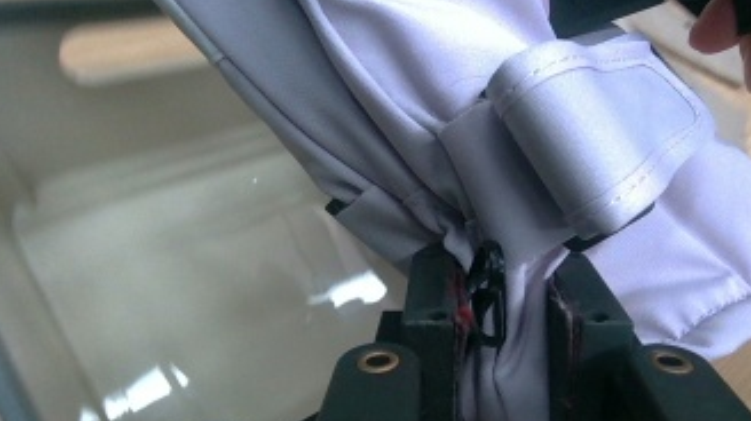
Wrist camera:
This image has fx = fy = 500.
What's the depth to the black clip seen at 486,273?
9.1 centimeters or so.
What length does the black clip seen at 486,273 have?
It's 1.9 centimeters long.
